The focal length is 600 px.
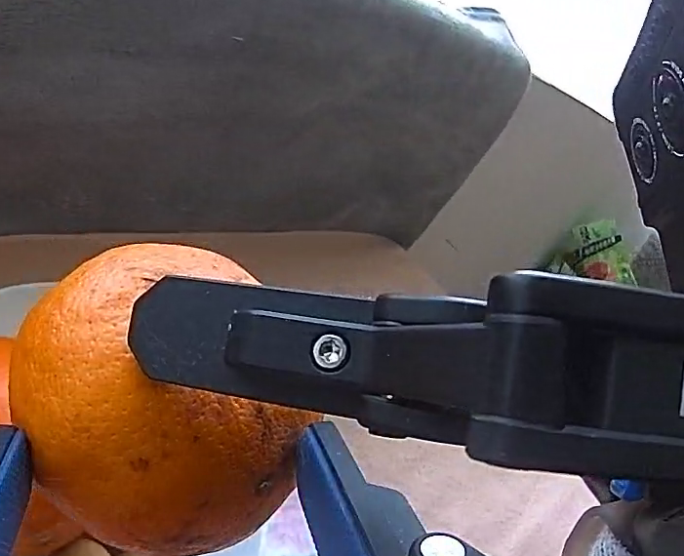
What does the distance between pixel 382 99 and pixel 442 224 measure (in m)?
0.209

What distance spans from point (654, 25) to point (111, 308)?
0.144 meters

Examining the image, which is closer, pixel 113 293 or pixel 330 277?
pixel 113 293

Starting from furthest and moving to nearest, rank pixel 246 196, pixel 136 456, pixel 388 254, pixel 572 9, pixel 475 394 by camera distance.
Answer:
1. pixel 572 9
2. pixel 388 254
3. pixel 246 196
4. pixel 136 456
5. pixel 475 394

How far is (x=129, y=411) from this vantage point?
3.82 inches

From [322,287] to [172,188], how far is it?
121 mm

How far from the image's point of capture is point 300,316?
0.084 metres

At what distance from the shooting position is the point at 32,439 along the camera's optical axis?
0.322 ft

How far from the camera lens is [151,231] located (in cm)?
32.3

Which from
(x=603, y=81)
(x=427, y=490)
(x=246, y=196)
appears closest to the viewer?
(x=427, y=490)

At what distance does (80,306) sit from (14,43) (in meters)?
0.143

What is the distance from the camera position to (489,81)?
39.8 centimetres

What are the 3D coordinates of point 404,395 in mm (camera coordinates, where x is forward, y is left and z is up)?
(72, -8, -14)

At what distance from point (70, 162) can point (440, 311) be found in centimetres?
22.9

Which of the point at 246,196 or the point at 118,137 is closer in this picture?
the point at 118,137

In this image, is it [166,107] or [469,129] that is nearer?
[166,107]

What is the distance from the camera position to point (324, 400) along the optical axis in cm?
8.1

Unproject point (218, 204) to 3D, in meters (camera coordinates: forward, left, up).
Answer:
(0.338, 0.071, 0.043)

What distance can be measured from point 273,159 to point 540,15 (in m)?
1.622

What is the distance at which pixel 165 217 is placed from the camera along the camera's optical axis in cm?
32.2

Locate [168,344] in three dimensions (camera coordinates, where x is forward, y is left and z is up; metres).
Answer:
(0.094, 0.028, -0.011)

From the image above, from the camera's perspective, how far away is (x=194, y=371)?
0.092 m

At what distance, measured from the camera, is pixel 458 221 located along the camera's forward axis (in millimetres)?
554
